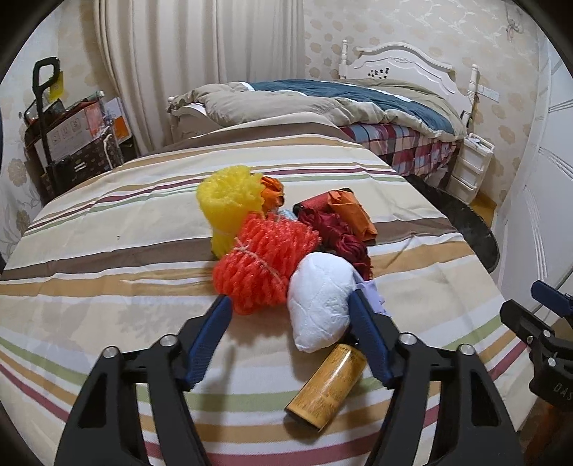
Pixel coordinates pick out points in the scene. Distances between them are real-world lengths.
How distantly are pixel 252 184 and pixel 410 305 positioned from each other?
151 millimetres

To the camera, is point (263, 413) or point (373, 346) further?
point (263, 413)

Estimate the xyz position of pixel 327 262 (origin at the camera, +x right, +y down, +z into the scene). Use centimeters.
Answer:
(2.2, 1.2, 12.1)

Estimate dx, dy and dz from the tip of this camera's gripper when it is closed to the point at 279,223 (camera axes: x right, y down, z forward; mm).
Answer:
(-5, -46, 11)

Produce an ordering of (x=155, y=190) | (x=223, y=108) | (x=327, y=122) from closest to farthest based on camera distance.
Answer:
(x=155, y=190)
(x=327, y=122)
(x=223, y=108)

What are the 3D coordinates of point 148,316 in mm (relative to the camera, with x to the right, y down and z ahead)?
(-107, 58, 138)

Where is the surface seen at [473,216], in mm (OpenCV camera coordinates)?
(429, -57, 370)

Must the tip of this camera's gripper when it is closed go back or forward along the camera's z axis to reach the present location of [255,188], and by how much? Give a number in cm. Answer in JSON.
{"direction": "forward", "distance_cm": 1.9}

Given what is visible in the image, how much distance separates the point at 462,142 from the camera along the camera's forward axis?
1.214 m

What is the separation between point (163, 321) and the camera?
137mm

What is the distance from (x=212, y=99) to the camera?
69.2 centimetres

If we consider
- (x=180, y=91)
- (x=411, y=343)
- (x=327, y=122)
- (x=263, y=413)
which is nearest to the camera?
(x=411, y=343)

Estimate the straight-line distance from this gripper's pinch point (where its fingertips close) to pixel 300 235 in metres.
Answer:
0.040

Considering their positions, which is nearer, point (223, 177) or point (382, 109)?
point (223, 177)

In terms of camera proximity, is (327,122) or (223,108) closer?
(327,122)

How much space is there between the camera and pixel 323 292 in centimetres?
11.2

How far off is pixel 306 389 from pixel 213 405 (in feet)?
0.189

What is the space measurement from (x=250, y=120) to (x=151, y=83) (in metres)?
1.559

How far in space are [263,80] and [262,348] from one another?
2.438 m

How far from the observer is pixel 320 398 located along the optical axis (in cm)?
8.8

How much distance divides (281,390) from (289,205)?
18.0 cm

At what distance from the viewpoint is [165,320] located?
0.137 meters

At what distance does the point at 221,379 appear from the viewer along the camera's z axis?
0.111 m

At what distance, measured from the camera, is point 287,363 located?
121 mm

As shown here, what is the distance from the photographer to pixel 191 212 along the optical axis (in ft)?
0.749

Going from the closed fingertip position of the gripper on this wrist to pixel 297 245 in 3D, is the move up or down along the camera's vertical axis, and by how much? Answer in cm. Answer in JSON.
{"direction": "up", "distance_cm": 3.2}

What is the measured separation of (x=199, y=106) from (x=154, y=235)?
875 mm
